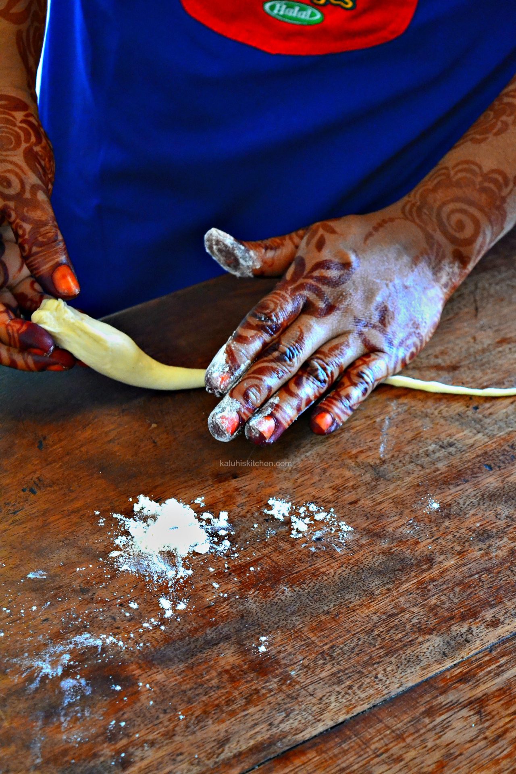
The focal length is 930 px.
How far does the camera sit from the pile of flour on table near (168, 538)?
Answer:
Approx. 0.519 m.
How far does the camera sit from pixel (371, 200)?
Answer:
Approx. 0.722 m.
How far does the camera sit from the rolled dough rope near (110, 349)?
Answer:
Approx. 0.589 m.
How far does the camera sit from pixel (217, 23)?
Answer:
Approx. 0.614 m.
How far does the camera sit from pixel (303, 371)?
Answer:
Approx. 0.587 m.
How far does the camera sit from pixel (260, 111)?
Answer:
Approx. 0.653 m.
